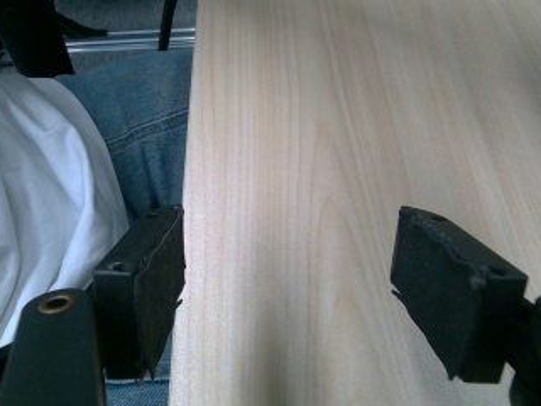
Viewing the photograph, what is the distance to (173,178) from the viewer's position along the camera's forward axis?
0.923ft

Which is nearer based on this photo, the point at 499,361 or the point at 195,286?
the point at 499,361

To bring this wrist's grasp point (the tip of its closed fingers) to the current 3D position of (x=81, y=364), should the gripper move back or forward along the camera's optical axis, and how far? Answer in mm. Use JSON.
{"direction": "back", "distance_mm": 60}

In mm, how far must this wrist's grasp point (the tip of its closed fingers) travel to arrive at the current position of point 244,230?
51

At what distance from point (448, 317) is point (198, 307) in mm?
97

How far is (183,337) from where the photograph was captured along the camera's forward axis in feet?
0.463

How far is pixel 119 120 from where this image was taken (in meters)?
0.292

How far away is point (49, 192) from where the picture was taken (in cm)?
21.2

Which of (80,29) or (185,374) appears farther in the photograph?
(80,29)

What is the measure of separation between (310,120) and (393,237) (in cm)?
7.1

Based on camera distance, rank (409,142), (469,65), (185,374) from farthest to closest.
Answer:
(469,65), (409,142), (185,374)

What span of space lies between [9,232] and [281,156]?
5.68 inches

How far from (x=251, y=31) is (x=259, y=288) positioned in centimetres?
15.5

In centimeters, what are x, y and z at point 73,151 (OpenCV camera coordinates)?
(-12.7, -3.3, 23.0)

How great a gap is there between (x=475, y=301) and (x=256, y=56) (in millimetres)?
180

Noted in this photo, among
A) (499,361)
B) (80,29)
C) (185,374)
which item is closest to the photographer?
(499,361)

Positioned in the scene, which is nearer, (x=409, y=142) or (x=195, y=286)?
(x=195, y=286)

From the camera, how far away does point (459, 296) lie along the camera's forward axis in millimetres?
73

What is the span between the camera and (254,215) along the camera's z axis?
16.4 cm

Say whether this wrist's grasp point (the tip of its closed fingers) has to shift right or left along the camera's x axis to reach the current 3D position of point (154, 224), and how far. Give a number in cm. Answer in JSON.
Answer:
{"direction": "left", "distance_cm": 3.2}

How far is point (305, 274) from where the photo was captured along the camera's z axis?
0.498 feet

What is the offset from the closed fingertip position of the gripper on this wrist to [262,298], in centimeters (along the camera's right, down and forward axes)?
(-0.7, 3.2, 3.5)

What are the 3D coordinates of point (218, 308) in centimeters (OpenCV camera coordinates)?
(-2.1, 4.2, 14.6)

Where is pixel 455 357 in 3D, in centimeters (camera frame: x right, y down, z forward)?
(3.7, 3.1, 7.4)

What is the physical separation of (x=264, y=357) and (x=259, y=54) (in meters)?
0.161

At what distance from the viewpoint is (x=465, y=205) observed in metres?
0.166

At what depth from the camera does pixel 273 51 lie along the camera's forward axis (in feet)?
0.694
